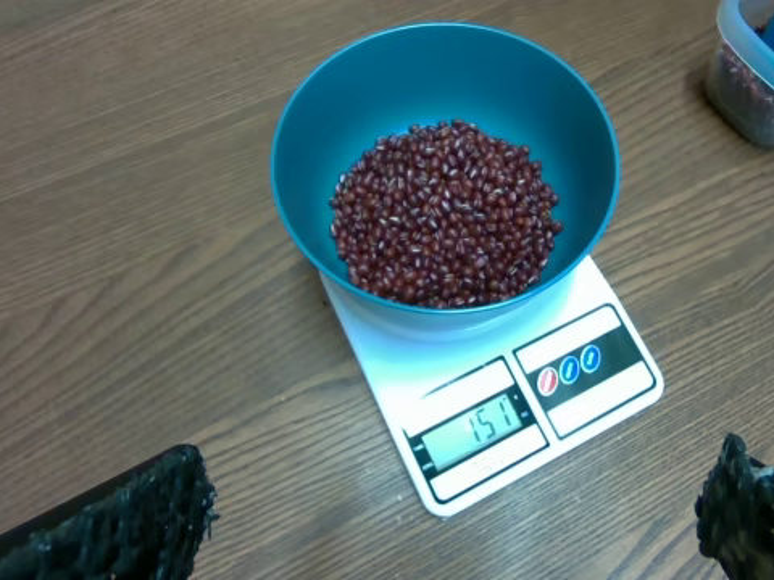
To be in line with the display at (491, 421), the fingertips should slide 1.4 centimetres to the right.
The distance separating the round bright blue bowl at (441, 71) from the fingertips is 26.2 centimetres.
The off-center distance of the white kitchen scale at (502, 392) from the gripper centerline is 2.0 centimetres to the right.
The range from the camera to the display at (491, 421) is 28.7 centimetres.
The forward distance from the fingertips along the gripper's pointing direction to the white kitchen scale at (502, 392) is 16.7 centimetres.
